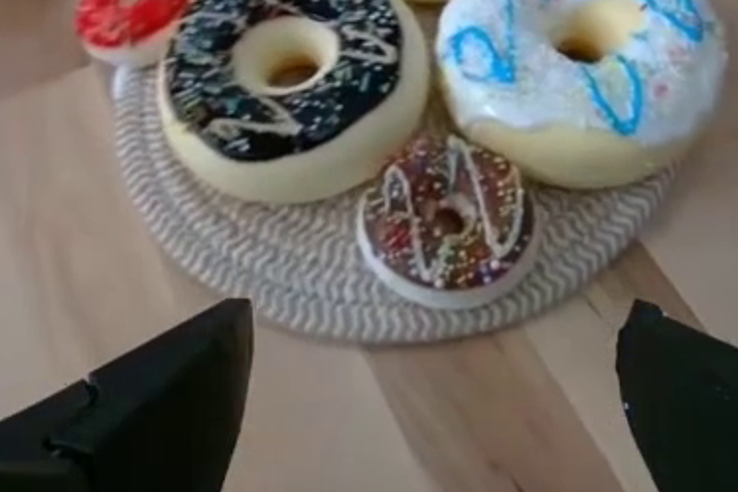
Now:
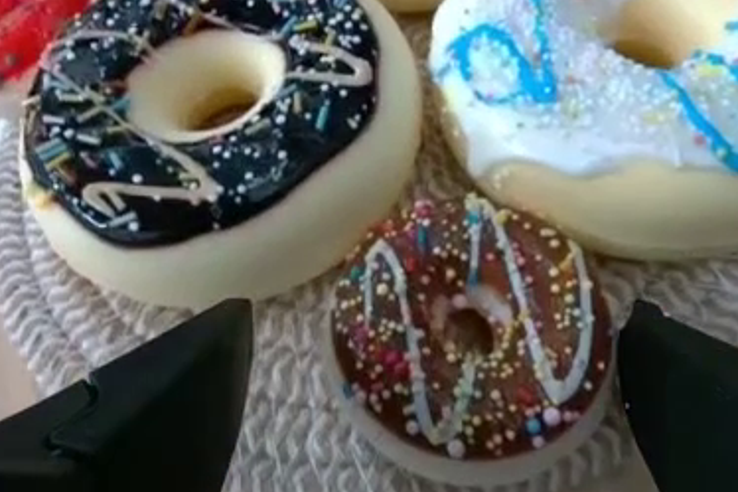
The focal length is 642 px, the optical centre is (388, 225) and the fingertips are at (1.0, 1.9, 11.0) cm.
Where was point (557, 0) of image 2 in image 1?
[523, 12]
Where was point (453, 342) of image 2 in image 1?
[438, 227]
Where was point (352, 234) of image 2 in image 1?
[377, 160]
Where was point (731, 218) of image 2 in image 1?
[615, 162]
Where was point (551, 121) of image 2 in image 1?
[509, 95]
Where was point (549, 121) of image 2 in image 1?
[508, 95]
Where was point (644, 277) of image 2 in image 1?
[567, 199]
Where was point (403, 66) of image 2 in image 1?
[418, 50]
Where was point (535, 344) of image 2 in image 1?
[487, 225]
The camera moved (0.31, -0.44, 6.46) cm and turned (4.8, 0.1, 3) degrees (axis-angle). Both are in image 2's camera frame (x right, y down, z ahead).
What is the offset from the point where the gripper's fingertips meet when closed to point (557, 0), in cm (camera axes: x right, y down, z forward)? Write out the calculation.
Same point in image 1: (523, 12)
Lens distortion: small
Without the rotation = (523, 12) rotated by (-4.8, -0.1, -3) degrees = (509, 64)
Parallax in y = 64 - 0 = 64 px
Pixels from centre = 64 - 225 = -161 px
Depth = (focal length · move down - pixels from centre · move ahead) / parallax = (642 · (-0.44) - (-161) · 6.46) / 64 = (-282.48 - (-1040.06)) / 64 = 757.58 / 64 = 11.8 cm
Right of the camera = (x - centre x) · depth / focal length = (557 - 388) · 11.8 / 642 = 3.1 cm
Down from the camera = (y - centre y) · depth / focal length = (0 - 225) · 11.8 / 642 = -4.1 cm
From the fingertips = (right, down, depth) - fingertips = (3.1, -4.1, 11.8) - (1.0, 1.9, 11.0) = (2.1, -6.0, 0.8) cm
Would the fingertips close on that exact spot? no
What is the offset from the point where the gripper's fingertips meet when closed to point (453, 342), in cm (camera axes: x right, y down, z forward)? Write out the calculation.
Same point in image 1: (438, 227)
Lens distortion: small
Without the rotation = (438, 227) rotated by (-4.8, -0.1, -3) degrees = (438, 278)
Parallax in y = 278 - 342 = -64 px
Pixels from centre = 278 - 225 = 53 px
Depth = (focal length · move down - pixels from centre · move ahead) / parallax = (642 · (-0.44) - 53 · 6.46) / (-64) = (-282.48 - 342.38) / (-64) = -624.86 / (-64) = 9.8 cm
Right of the camera = (x - centre x) · depth / focal length = (453 - 388) · 9.8 / 642 = 1.0 cm
Down from the camera = (y - centre y) · depth / focal length = (342 - 225) · 9.8 / 642 = 1.8 cm
From the fingertips = (right, down, depth) - fingertips = (1.0, 1.8, 9.8) - (1.0, 1.9, 11.0) = (0.0, -0.1, -1.2) cm
Would the fingertips close on that exact spot? yes
